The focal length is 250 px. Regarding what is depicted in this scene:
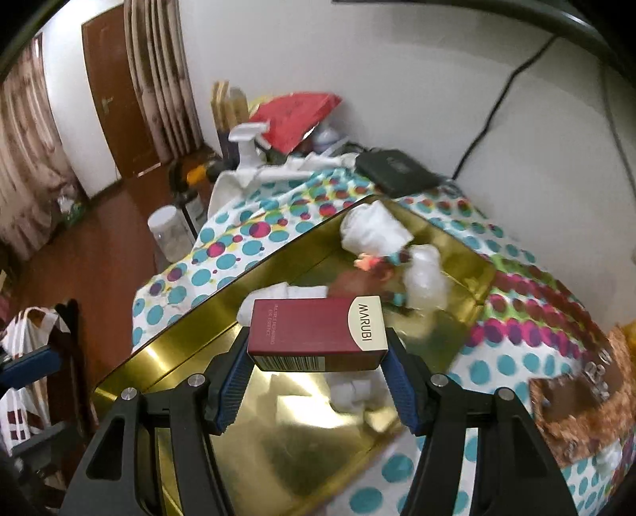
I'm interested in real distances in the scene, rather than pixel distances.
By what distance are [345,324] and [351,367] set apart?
0.024 metres

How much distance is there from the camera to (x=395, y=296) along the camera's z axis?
0.690 ft

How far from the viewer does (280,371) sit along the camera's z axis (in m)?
0.116

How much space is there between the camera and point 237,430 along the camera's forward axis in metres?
0.153

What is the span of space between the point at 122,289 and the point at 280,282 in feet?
4.448

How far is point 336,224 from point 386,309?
0.308 feet

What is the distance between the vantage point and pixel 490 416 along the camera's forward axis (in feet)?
0.186

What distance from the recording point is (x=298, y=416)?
16.1 centimetres

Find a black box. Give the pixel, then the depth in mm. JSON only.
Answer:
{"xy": [394, 173], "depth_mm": 342}

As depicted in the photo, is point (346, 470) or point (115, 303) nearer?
point (346, 470)

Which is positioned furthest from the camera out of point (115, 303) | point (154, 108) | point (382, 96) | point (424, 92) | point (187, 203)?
point (154, 108)

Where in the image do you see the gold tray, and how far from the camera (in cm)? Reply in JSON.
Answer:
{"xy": [291, 448], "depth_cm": 14.5}

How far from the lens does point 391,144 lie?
411 mm

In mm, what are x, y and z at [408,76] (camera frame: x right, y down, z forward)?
(150, -319, 291)

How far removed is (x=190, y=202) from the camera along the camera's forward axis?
1.372ft

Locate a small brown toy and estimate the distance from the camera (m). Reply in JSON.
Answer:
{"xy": [357, 278], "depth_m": 0.191}

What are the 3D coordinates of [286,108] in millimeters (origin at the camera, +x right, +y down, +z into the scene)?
(-69, -354, 452)

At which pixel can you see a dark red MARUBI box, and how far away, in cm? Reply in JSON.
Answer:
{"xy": [318, 333], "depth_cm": 10.6}

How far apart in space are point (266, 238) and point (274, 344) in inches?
8.10

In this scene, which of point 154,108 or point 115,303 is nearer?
point 115,303

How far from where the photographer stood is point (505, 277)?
237 millimetres
